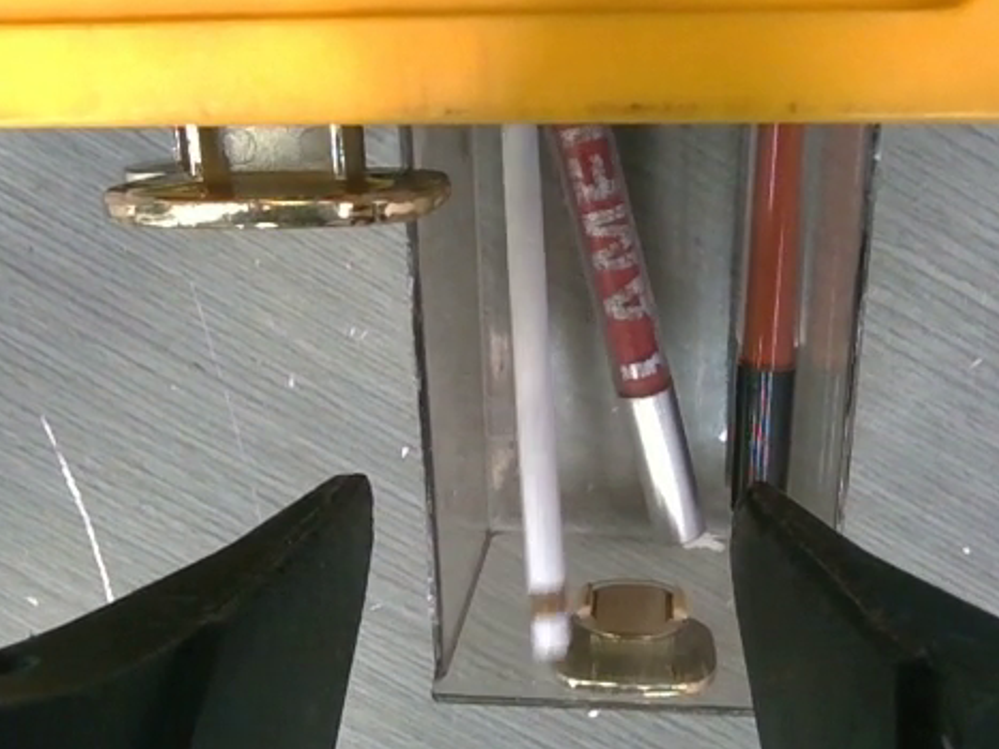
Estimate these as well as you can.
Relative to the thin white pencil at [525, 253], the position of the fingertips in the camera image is lower.
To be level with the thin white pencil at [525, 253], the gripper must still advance 3.2 inches.
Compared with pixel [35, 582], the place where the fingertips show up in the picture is higher.
